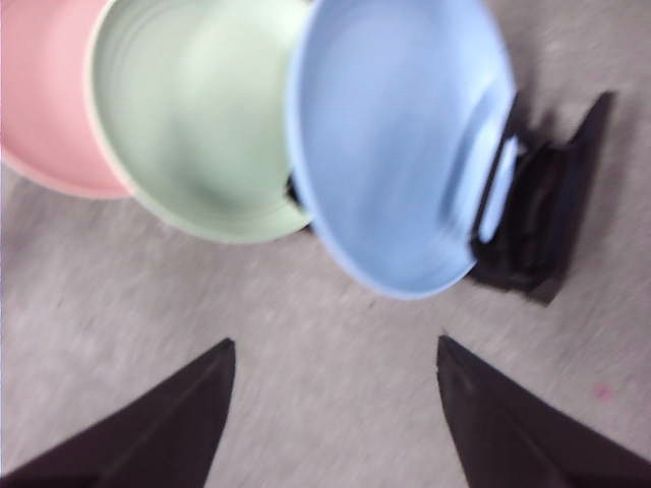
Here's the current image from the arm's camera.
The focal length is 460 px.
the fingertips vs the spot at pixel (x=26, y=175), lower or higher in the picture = lower
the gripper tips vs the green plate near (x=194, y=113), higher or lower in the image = lower
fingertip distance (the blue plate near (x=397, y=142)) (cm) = 19.8
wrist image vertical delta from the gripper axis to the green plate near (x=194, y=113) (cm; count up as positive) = 3.9
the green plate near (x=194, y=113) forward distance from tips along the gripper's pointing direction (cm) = 23.9
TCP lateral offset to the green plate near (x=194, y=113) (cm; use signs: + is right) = -10.0
